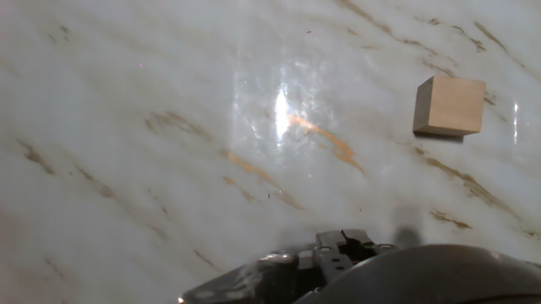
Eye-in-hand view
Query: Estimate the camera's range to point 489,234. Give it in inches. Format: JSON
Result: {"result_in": 16.0}
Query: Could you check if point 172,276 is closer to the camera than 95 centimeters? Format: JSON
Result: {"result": true}
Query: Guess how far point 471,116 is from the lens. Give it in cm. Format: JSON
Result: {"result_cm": 36.7}
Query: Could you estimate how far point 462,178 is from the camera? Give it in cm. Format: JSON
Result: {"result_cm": 41.0}
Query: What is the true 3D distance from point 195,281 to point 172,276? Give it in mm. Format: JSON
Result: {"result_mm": 25}
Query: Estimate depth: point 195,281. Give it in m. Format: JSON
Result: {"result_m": 0.410}
